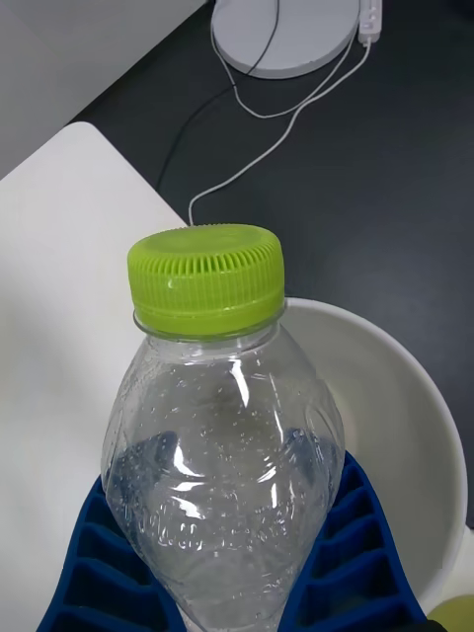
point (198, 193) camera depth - 5 feet
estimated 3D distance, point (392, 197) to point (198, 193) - 2 feet
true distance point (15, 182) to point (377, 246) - 3 feet
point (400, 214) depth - 4 feet
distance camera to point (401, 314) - 4 feet
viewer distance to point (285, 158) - 5 feet
